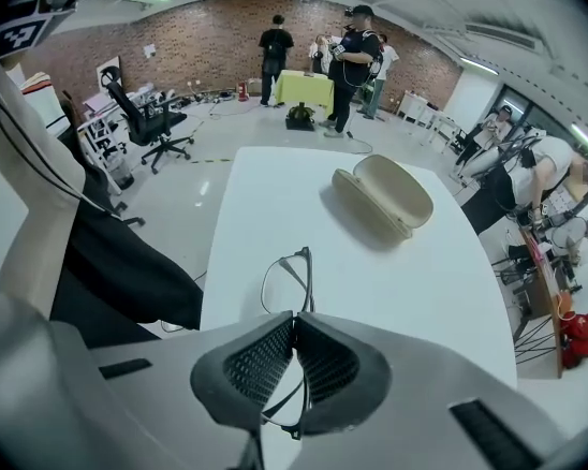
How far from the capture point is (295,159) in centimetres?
33.6

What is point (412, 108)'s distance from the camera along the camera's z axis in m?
3.273

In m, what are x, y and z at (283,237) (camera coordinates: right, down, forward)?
(-0.015, 0.004, 0.232)

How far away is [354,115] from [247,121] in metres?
2.303

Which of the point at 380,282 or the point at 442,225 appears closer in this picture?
the point at 380,282

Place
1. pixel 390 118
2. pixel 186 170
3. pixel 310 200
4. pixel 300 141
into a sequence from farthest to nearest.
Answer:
1. pixel 390 118
2. pixel 300 141
3. pixel 186 170
4. pixel 310 200

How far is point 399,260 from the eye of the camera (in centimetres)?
23.1

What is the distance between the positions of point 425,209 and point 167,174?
198.1 cm

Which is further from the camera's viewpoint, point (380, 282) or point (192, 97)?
point (192, 97)

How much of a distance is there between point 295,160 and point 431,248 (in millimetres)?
328

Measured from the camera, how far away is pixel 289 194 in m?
0.277

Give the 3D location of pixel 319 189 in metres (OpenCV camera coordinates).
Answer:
(0.047, -0.084, 0.291)

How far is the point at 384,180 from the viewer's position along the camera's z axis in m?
0.283

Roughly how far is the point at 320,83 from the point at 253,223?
2.141m

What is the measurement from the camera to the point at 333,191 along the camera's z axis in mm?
292

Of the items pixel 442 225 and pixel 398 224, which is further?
pixel 442 225

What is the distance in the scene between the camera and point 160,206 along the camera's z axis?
1.147 metres

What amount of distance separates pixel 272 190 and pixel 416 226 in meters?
0.260

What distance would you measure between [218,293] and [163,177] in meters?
1.805

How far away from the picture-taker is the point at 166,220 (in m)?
1.091

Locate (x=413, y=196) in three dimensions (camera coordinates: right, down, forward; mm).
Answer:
(219, -69, 254)

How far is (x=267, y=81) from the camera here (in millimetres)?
2228

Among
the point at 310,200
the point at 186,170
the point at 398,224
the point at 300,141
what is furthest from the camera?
the point at 300,141
